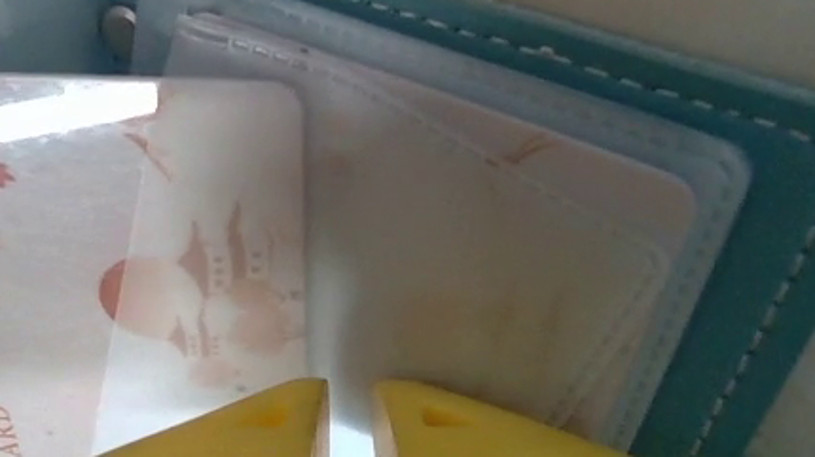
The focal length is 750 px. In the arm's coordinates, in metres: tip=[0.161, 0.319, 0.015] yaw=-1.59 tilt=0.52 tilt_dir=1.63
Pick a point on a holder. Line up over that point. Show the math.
Holder: pixel (808, 181)
Going straight down, the gripper lands at: (361, 408)
Error right in the picture ≈ 0.039 m
Error up in the picture ≈ 0.042 m
Picture right, in the arm's axes = (cos(yaw), sin(yaw)) = (cos(-1.59), sin(-1.59)) = (-0.019, -1.000)
Picture up, in the arm's axes = (-sin(yaw), cos(yaw)) = (1.000, -0.019)
Move = error right · picture right + error up · picture up = 0.039 · (-0.019, -1.000) + 0.042 · (1.000, -0.019) = (0.041, -0.040) m
New position = tip + move = (0.161, 0.319) + (0.041, -0.040) = (0.202, 0.279) m
Distance to move = √(0.041² + (-0.040)²) = 0.057 m
Already lined up (within 0.02 m)? 0.057 ≥ 0.02, so no
